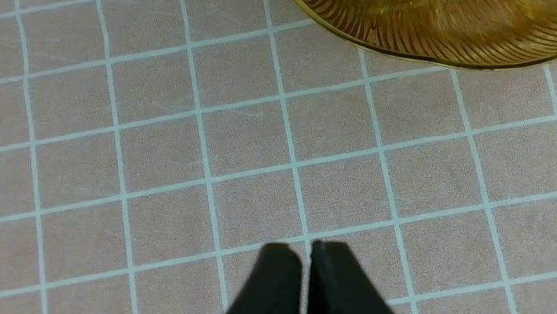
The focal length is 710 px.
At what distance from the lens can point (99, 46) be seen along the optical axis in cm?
40.5

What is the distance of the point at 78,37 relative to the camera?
1.337 feet

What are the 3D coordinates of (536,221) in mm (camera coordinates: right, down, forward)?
(132, 33, 363)

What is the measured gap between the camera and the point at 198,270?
14.76 inches

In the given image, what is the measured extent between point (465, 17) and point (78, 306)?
258 millimetres

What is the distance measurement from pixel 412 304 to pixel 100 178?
0.178m

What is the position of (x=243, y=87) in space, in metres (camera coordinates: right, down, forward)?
(-0.019, -0.038, 0.392)

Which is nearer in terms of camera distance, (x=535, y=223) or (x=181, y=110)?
(x=535, y=223)

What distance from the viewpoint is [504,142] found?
0.372 meters

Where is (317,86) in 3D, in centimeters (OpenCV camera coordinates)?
(2.2, -3.9, 38.8)

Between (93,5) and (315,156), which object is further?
(93,5)

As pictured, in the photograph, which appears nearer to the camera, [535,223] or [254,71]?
[535,223]

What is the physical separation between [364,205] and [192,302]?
10.2 centimetres

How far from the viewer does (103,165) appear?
0.391 meters

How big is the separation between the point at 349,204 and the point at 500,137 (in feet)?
0.286

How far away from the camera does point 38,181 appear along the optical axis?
0.393 meters

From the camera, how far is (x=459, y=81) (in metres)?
0.381

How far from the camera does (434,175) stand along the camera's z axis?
1.222ft

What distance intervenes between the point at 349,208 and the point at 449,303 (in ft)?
0.224

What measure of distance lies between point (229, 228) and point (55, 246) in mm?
94

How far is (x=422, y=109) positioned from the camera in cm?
38.0
